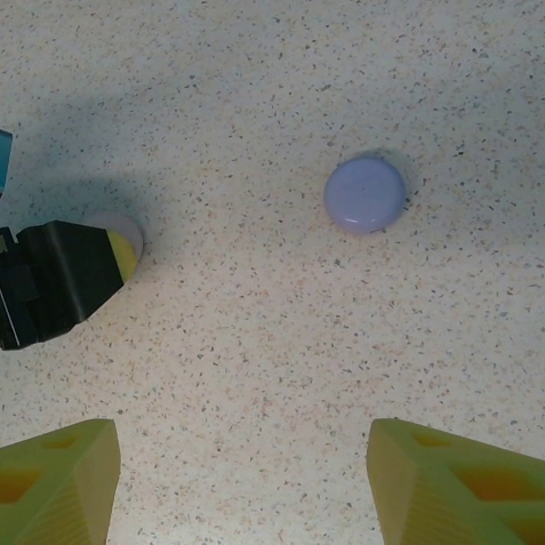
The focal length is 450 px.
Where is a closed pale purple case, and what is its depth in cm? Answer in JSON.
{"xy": [365, 193], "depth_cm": 27.2}
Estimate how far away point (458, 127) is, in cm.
28.3
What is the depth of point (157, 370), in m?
0.311
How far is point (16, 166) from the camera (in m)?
0.394
